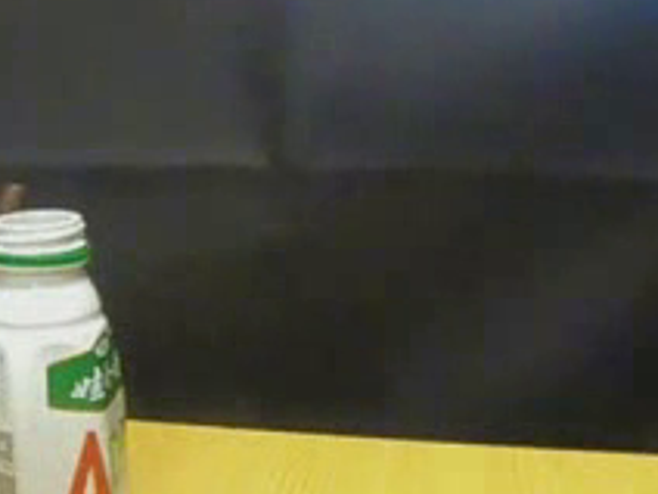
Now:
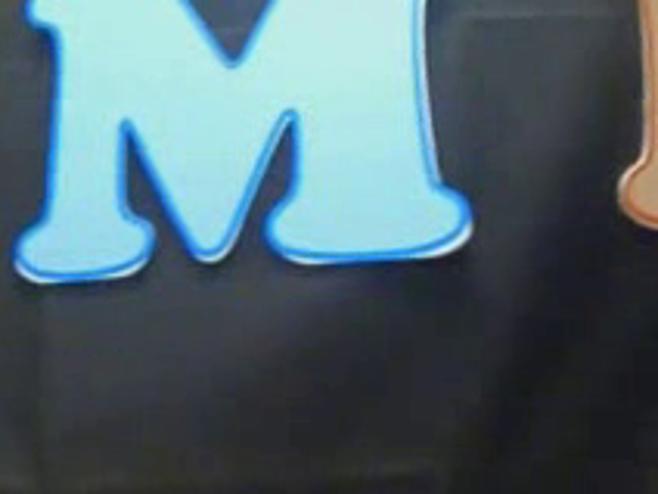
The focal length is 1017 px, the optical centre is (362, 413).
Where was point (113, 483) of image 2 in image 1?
[351, 176]
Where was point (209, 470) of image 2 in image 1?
[459, 169]
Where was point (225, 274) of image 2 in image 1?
out of view
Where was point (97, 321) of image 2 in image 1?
out of view
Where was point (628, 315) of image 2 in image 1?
out of view
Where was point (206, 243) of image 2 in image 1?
out of view
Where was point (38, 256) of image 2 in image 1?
out of view
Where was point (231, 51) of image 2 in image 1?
out of view
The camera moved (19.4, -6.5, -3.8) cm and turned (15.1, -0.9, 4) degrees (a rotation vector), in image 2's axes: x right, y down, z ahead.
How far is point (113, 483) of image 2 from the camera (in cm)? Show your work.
Same point in image 1: (351, 176)
Lens distortion: too large to triangulate
Depth by eye ≈ 79.0 cm
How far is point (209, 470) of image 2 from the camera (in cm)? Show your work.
Same point in image 1: (459, 169)
Lens distortion: too large to triangulate
Depth by eye ≈ 78.8 cm
